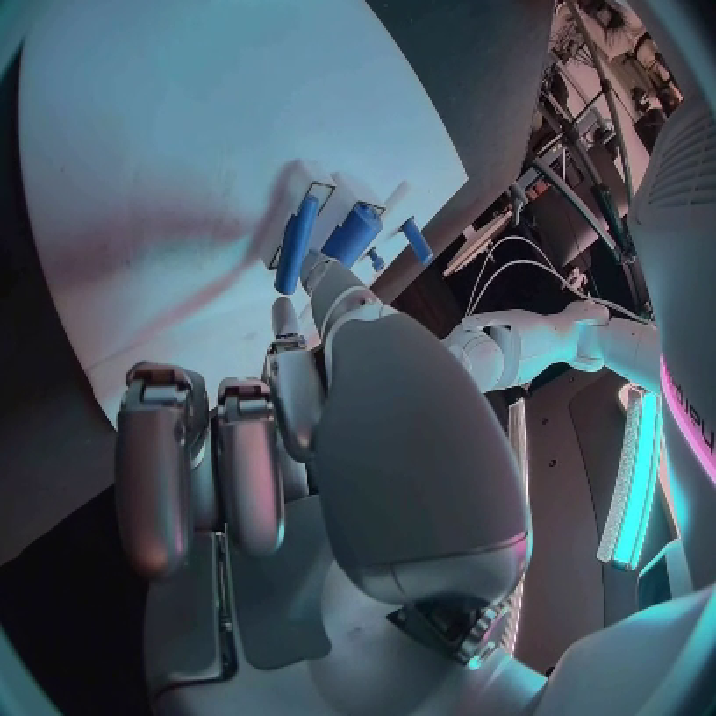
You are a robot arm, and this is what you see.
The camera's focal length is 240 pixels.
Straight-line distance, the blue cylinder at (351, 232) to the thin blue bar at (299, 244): 37 millimetres.
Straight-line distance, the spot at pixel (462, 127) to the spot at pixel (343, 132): 142 millimetres.
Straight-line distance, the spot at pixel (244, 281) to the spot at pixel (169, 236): 71 millimetres.
